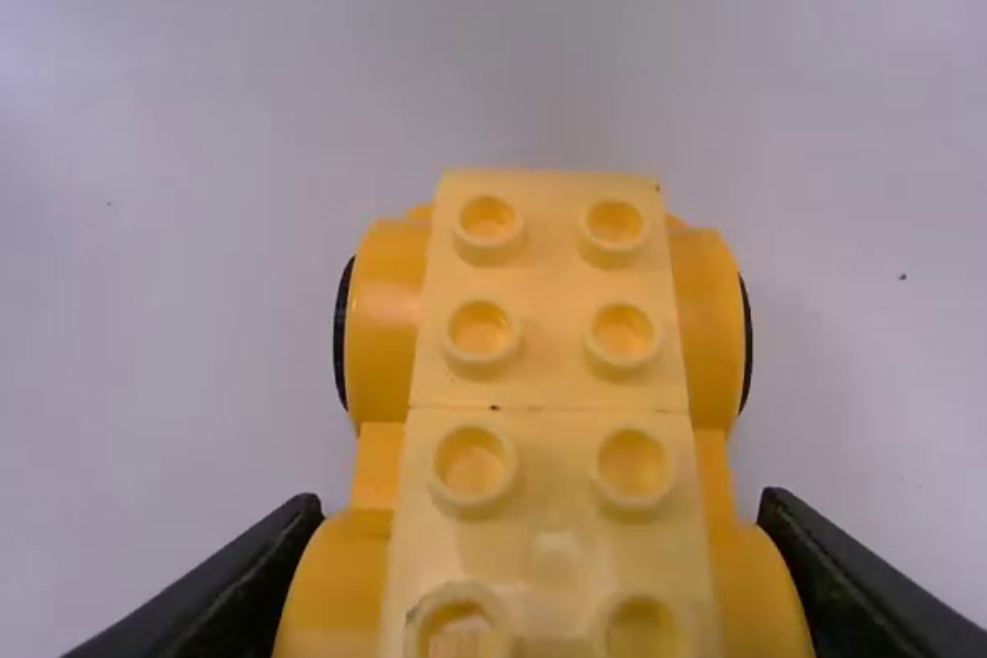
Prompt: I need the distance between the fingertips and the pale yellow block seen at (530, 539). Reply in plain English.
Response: Close to 33 mm.

